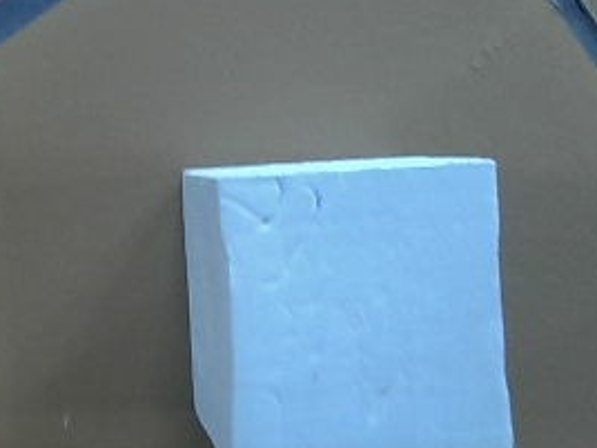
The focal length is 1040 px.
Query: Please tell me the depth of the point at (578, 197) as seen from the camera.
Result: about 29 cm
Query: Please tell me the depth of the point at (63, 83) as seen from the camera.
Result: about 26 cm
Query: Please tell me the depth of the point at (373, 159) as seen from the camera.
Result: about 28 cm
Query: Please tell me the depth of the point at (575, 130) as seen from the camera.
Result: about 29 cm
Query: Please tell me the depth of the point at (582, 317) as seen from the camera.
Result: about 29 cm
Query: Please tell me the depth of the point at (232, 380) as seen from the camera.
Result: about 21 cm
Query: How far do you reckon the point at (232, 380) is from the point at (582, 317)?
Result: about 12 cm
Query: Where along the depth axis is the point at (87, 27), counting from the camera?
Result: about 26 cm
